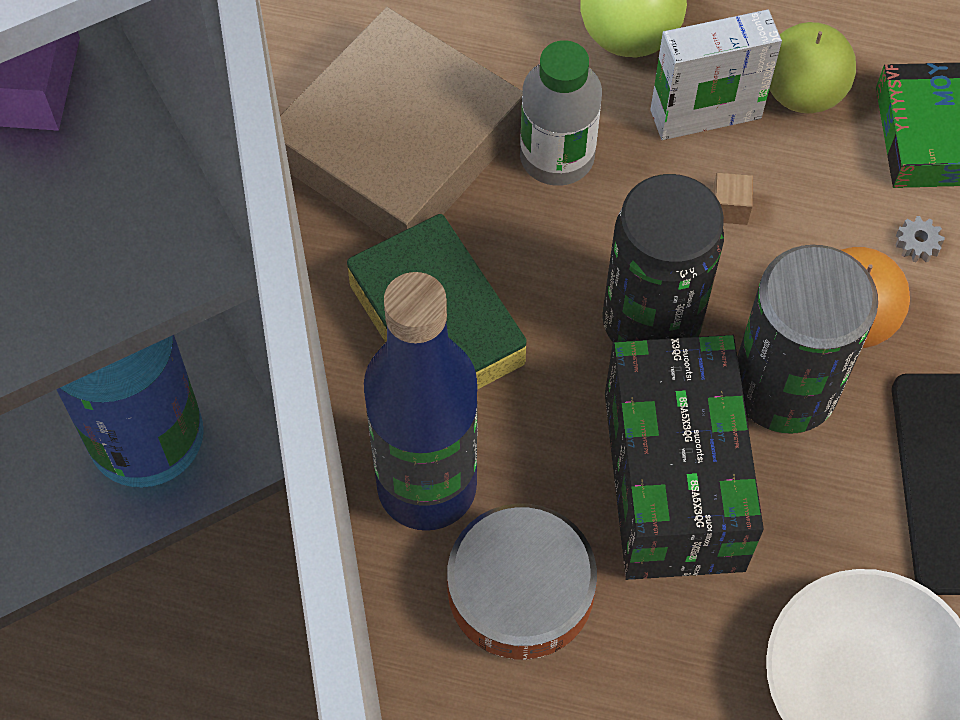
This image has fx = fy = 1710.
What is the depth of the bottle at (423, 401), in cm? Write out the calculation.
Physical span ≈ 5.8 cm
Edges: (365, 401), (476, 401)
Span in pixels = 476 − 365 = 111 px
Depth = focal length × physical span / span in pixels = 1710 × 5.8 / 111 = 89.4 cm
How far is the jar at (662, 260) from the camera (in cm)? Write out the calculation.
Physical span ≈ 6.0 cm
Edges: (611, 253), (716, 268)
Span in pixels = √((716 − 611)² + (268 − 253)²) = 106 px
Depth = focal length × physical span / span in pixels = 1710 × 6.0 / 106 = 96.8 cm
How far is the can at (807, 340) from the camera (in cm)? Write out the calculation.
Physical span ≈ 6.4 cm
Edges: (748, 321), (857, 357)
Span in pixels = √((857 − 748)² + (357 − 321)²) = 115 px
Depth = focal length × physical span / span in pixels = 1710 × 6.4 / 115 = 95.2 cm
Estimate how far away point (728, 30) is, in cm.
107.1
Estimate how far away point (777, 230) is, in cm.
110.7
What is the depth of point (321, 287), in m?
1.087
